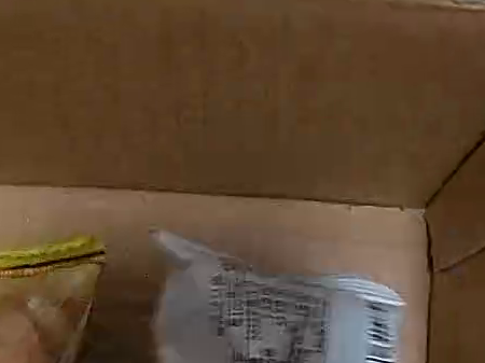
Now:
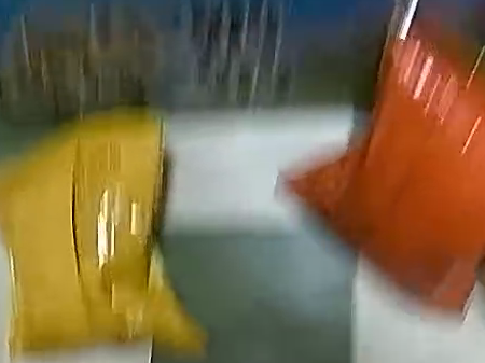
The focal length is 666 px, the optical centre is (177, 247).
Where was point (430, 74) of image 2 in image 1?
out of view
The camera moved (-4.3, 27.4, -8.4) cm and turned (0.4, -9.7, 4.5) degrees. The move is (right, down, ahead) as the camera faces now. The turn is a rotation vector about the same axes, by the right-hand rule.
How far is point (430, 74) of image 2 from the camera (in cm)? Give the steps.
Match in image 1: out of view, so can't triangulate
Depth ≈ 17.3 cm
